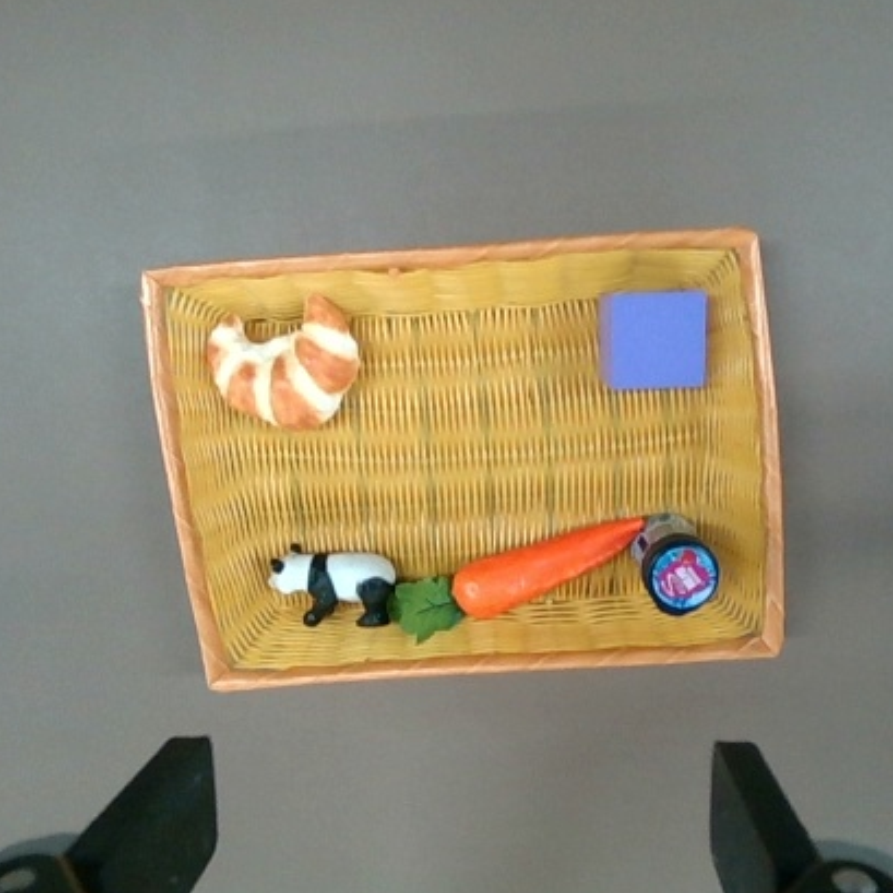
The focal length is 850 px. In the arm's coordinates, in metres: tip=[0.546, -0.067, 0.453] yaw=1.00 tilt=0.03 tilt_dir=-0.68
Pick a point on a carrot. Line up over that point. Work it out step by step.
Carrot: pixel (505, 581)
Spot straight below the gripper: (504, 483)
Gap right in the picture ≈ -0.001 m
Gap up in the picture ≈ -0.065 m
Picture right, in the arm's axes = (cos(yaw), sin(yaw)) = (cos(1.00), sin(1.00)) = (0.540, 0.841)
Picture up, in the arm's axes = (-sin(yaw), cos(yaw)) = (-0.841, 0.540)
Move = gap right × picture right + gap up × picture up = -0.001 × (0.540, 0.841) + (-0.065) × (-0.841, 0.540) = (0.054, -0.036) m
New position = tip + move = (0.546, -0.067) + (0.054, -0.036) = (0.600, -0.103) m
Distance to move = √(0.054² + (-0.036)²) = 0.065 m
Lined up before the move (within 0.02 m)? 0.065 ≥ 0.02, so no
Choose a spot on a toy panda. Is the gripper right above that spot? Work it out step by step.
Toy panda: pixel (330, 577)
Spot straight below the gripper: (504, 483)
Gap right in the picture ≈ -0.123 m
Gap up in the picture ≈ -0.060 m
Picture right, in the arm's axes = (cos(yaw), sin(yaw)) = (cos(1.00), sin(1.00)) = (0.540, 0.841)
Picture up, in the arm's axes = (-sin(yaw), cos(yaw)) = (-0.841, 0.540)
Move = gap right × picture right + gap up × picture up = -0.123 × (0.540, 0.841) + (-0.060) × (-0.841, 0.540) = (-0.016, -0.136) m
New position = tip + move = (0.546, -0.067) + (-0.016, -0.136) = (0.530, -0.203) m
Distance to move = √((-0.016)² + (-0.136)²) = 0.137 m
Lined up (within 0.02 m)? 0.137 ≥ 0.02, so no
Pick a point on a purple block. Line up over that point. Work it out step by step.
Purple block: pixel (651, 330)
Spot straight below the gripper: (504, 483)
Gap right in the picture ≈ 0.096 m
Gap up in the picture ≈ 0.103 m
Picture right, in the arm's axes = (cos(yaw), sin(yaw)) = (cos(1.00), sin(1.00)) = (0.540, 0.841)
Picture up, in the arm's axes = (-sin(yaw), cos(yaw)) = (-0.841, 0.540)
Move = gap right × picture right + gap up × picture up = 0.096 × (0.540, 0.841) + 0.103 × (-0.841, 0.540) = (-0.035, 0.136) m
New position = tip + move = (0.546, -0.067) + (-0.035, 0.136) = (0.511, 0.069) m
Distance to move = √((-0.035)² + 0.136²) = 0.140 m
Lined up before the move (within 0.02 m)? 0.140 ≥ 0.02, so no
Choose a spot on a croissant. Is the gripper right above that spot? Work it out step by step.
Croissant: pixel (287, 380)
Spot straight below the gripper: (504, 483)
Gap right in the picture ≈ -0.140 m
Gap up in the picture ≈ 0.077 m
Picture right, in the arm's axes = (cos(yaw), sin(yaw)) = (cos(1.00), sin(1.00)) = (0.540, 0.841)
Picture up, in the arm's axes = (-sin(yaw), cos(yaw)) = (-0.841, 0.540)
Move = gap right × picture right + gap up × picture up = -0.140 × (0.540, 0.841) + 0.077 × (-0.841, 0.540) = (-0.140, -0.076) m
New position = tip + move = (0.546, -0.067) + (-0.140, -0.076) = (0.406, -0.143) m
Distance to move = √((-0.140)² + (-0.076)²) = 0.159 m
Lined up (within 0.02 m)? 0.159 ≥ 0.02, so no
